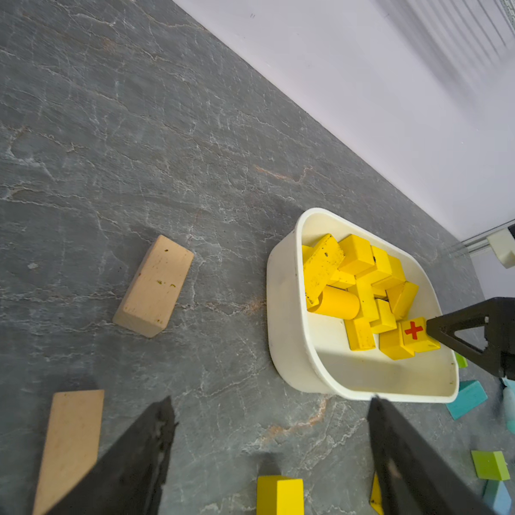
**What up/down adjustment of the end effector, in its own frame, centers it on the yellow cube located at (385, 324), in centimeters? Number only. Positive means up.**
-13.7

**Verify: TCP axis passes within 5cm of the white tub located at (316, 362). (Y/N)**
N.

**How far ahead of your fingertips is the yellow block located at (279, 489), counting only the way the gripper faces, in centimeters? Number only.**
4.6

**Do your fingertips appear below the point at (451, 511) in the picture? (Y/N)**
N.

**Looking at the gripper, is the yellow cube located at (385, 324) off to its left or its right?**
right

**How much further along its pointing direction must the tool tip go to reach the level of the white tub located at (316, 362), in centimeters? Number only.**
9.0

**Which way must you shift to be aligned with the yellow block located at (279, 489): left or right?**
right

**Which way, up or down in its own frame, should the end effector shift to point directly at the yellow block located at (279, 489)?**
down

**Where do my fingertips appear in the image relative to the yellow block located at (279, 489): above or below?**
Above.

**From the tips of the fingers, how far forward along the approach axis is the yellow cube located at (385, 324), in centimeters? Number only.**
20.8

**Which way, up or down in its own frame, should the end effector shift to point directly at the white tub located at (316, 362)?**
down

